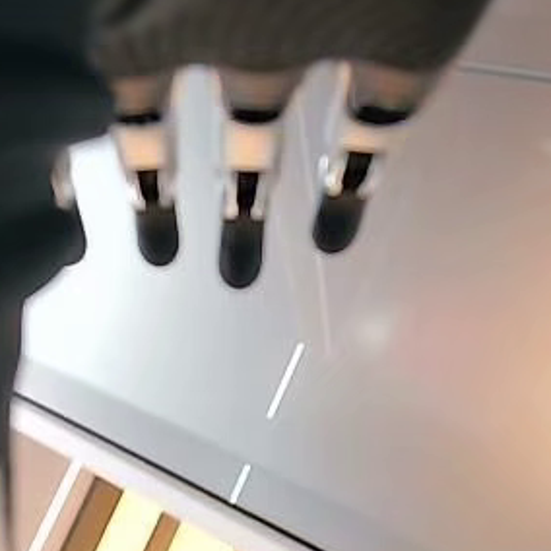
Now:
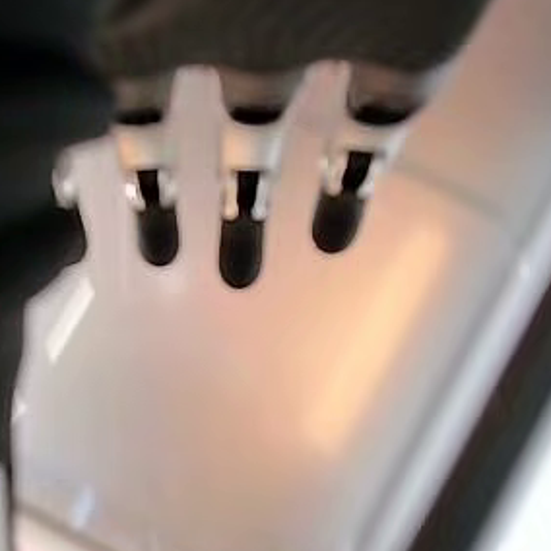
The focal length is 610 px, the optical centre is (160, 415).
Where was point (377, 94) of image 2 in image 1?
on the gripper
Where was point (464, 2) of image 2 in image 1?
on the gripper
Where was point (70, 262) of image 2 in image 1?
on the gripper
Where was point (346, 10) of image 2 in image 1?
on the gripper
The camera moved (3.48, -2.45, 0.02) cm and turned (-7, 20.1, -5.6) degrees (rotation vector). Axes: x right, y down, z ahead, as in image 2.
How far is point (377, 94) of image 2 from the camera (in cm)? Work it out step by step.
In image 1: it moves with the camera, so can't triangulate
Depth ≈ 11.8 cm
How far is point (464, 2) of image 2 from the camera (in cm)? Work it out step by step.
In image 1: it moves with the camera, so can't triangulate
Depth ≈ 7.8 cm
